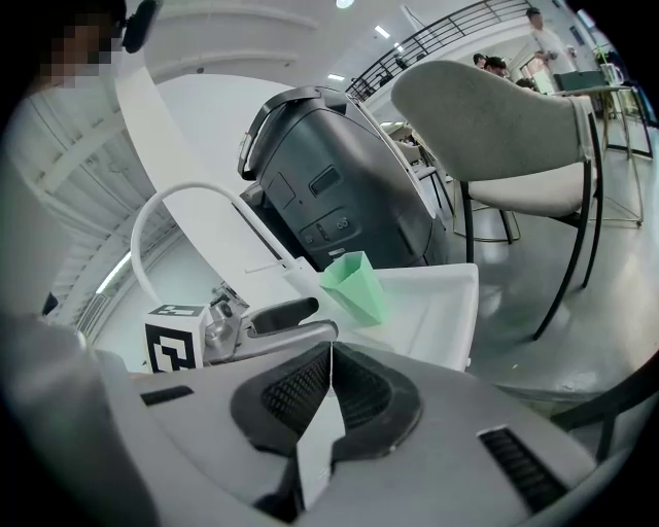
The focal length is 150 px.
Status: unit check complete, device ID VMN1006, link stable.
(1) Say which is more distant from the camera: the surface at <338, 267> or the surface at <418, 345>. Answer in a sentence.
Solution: The surface at <338, 267> is deeper.
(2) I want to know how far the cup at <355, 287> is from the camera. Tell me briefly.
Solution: Approximately 168 mm.
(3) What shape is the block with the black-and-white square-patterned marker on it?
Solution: A cube
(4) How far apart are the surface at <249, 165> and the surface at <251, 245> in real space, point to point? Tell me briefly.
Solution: roughly 388 mm
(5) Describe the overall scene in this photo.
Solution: A wide, fisheye view looks past a grey gripper with black jaw pads toward a white surface holding a pale green angular object and a block with a black-and-white marker. A large dark machine stands behind it, with a light upholstered chair to the right. The bright indoor space also has a railing and people in the background.
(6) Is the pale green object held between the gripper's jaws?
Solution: No, it isn't held
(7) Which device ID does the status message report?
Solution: The device ID is VMN1006.
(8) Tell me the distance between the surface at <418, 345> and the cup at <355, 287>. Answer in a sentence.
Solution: They're about 94 mm apart.
